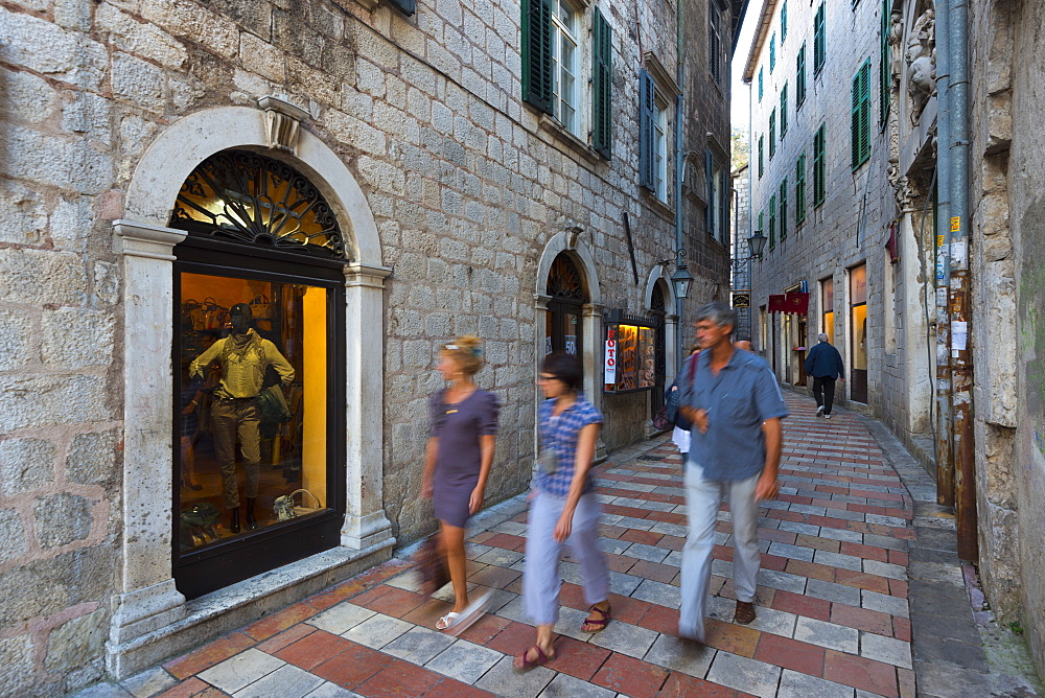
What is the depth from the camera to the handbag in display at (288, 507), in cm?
376.0
